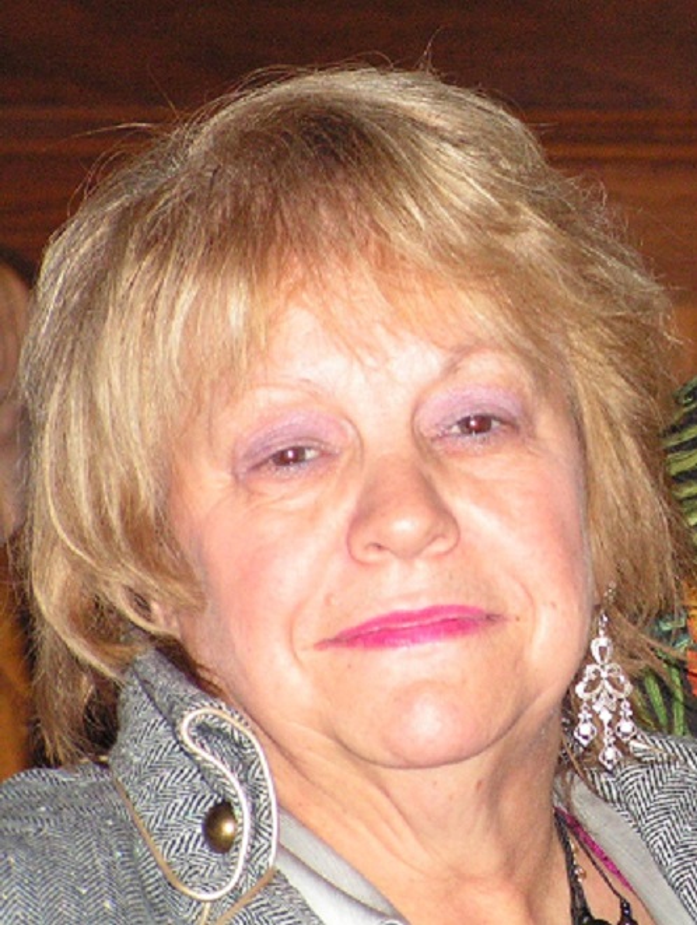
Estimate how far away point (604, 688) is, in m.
1.867
